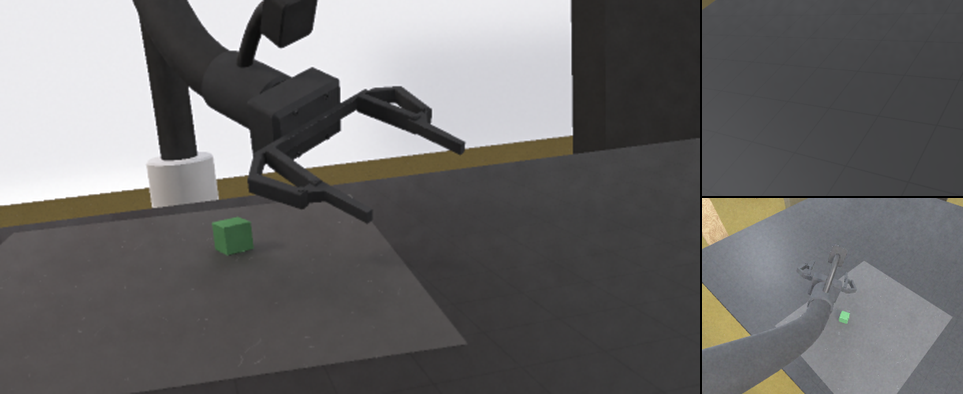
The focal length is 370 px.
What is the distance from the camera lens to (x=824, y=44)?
379 millimetres

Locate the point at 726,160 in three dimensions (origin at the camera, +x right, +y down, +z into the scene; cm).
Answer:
(-7.9, 4.7, 29.7)

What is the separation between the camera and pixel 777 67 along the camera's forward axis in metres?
0.379

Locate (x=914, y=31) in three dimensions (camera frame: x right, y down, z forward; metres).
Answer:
(0.075, -0.061, 0.335)

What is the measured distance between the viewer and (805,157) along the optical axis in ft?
0.869

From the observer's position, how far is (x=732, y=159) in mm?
294

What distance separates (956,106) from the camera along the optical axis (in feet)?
0.803

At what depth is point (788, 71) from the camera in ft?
1.196

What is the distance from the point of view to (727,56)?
44.0 cm

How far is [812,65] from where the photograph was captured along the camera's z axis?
356 millimetres

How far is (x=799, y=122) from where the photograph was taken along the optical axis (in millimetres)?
298
